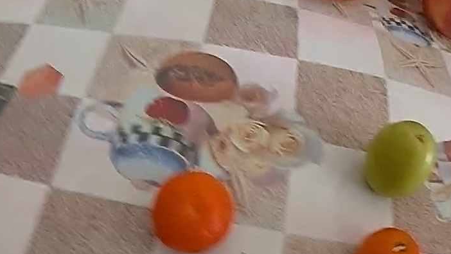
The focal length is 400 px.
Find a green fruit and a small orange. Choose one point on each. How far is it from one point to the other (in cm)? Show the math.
Green fruit: pixel (401, 153), depth ≈ 18.1 cm
Small orange: pixel (194, 208), depth ≈ 17.8 cm
Offset in the image plane ≈ 11.0 cm
Depth offset = 18.1 − 17.8 = 0.3 cm
Total distance = √(offset in the image plane² + depth offset²) = √(11.0² + 0.3²) = 11.0 cm
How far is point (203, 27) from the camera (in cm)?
27.6
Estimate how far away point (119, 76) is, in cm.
25.4
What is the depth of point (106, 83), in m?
0.25
